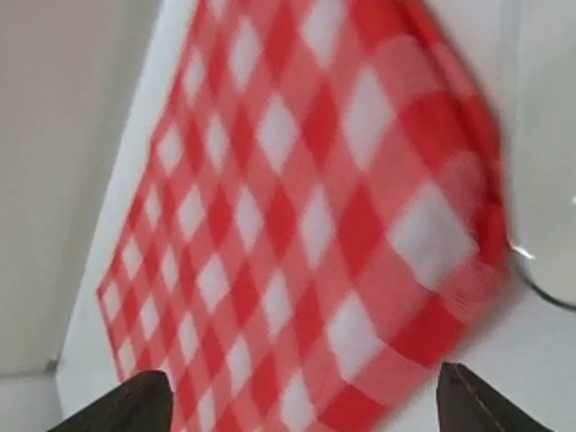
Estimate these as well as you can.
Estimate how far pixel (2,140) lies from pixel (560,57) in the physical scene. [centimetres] 51.7 centimetres
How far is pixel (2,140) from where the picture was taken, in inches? 24.7 inches
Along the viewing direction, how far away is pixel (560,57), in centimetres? 22.7 centimetres
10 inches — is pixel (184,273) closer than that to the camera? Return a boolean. false
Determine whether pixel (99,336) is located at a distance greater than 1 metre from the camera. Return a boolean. false
